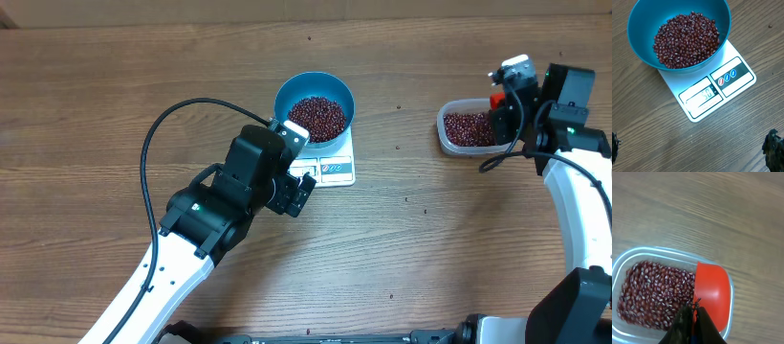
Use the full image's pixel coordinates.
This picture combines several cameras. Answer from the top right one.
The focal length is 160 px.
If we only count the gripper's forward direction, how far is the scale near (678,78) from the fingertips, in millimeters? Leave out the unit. 211
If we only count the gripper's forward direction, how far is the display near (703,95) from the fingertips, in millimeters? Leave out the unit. 188
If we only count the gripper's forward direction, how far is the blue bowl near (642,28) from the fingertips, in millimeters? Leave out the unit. 233
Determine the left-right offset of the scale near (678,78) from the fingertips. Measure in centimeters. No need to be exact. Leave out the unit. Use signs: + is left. 3
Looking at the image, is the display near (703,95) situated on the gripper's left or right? right
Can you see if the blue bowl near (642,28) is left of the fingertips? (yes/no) Yes
